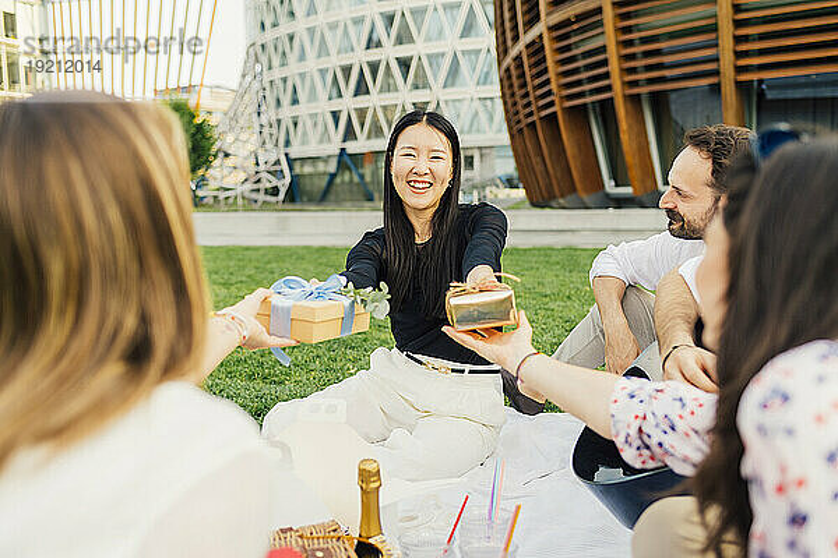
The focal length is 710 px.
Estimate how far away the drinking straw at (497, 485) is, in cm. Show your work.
Endpoints: (500, 458), (492, 520)
Actual size ≈ 18.3 cm
Size in the image = √((500 - 492)² + (520 - 458)²) = 63 px
Distance from the camera = focal length · actual size / size in the image = 710 · 18.3 / 63 = 206.2 cm
